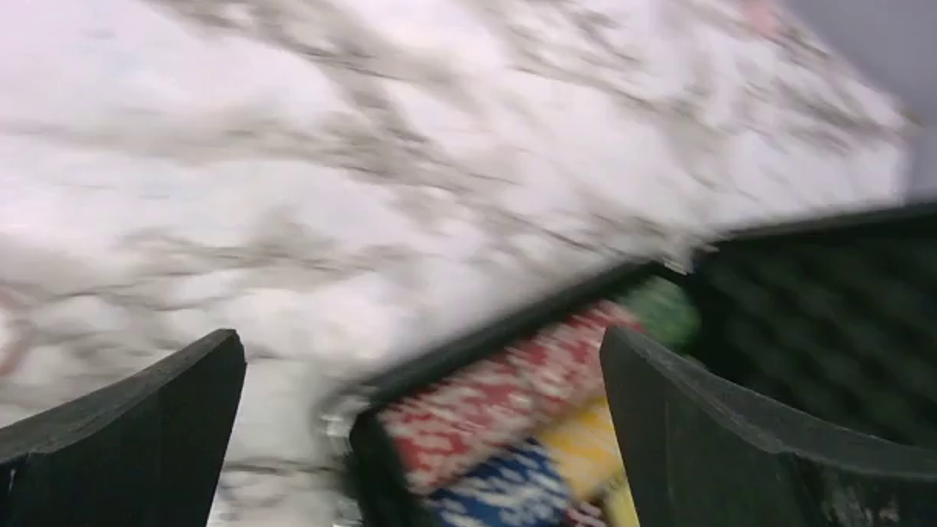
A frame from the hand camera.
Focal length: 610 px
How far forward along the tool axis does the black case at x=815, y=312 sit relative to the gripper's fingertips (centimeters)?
8 cm.
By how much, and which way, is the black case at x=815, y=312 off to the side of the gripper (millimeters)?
Right 181 mm.
